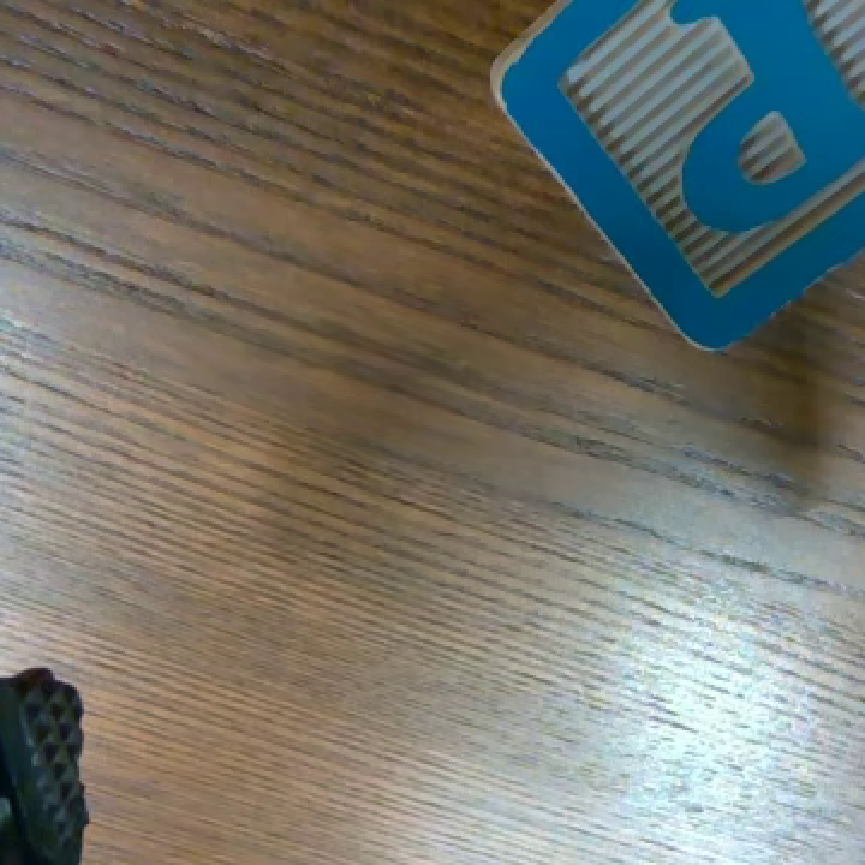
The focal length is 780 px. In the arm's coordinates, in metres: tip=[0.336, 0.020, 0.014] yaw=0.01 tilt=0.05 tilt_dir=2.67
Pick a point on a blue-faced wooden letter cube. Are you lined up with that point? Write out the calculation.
Blue-faced wooden letter cube: pixel (753, 128)
Going straight down, the gripper lands at: (464, 591)
Gap right in the image ≈ 0.023 m
Gap up in the image ≈ 0.068 m
Image right, in the arm's axes = (cos(yaw), sin(yaw)) = (cos(0.01), sin(0.01)) = (1.000, 0.010)
Image up, in the arm's axes = (-sin(yaw), cos(yaw)) = (-0.010, 1.000)
Move = gap right × image right + gap up × image up = 0.023 × (1.000, 0.010) + 0.068 × (-0.010, 1.000) = (0.022, 0.068) m
Target = tip + move = (0.336, 0.020) + (0.022, 0.068) = (0.358, 0.088) m
Distance to move = √(0.022² + 0.068²) = 0.071 m
Lined up (within 0.02 m)? 0.071 ≥ 0.02, so no
